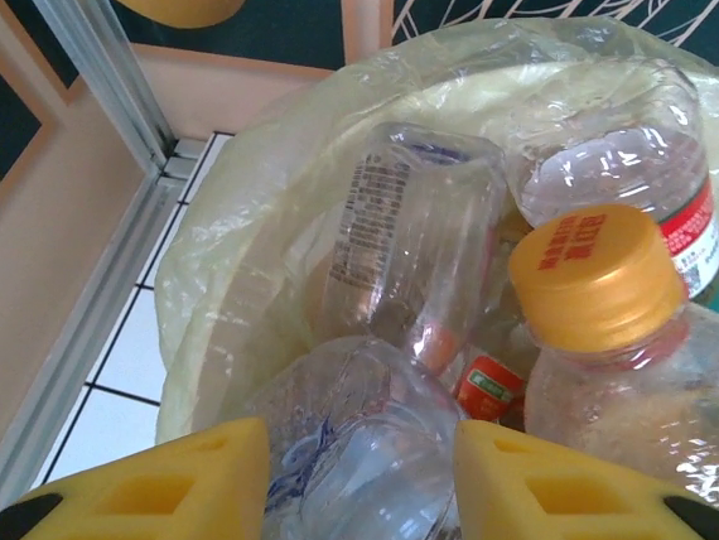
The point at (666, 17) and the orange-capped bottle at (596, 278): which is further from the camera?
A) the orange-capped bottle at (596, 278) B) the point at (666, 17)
B
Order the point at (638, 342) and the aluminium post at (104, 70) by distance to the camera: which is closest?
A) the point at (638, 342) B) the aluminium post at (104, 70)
A
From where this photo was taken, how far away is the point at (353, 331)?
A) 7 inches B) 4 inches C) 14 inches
A
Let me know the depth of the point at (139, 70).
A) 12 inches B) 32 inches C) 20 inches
C
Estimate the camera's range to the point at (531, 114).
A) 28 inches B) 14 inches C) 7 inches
C
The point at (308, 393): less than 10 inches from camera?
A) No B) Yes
B
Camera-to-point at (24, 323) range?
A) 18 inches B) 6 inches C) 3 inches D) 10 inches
A
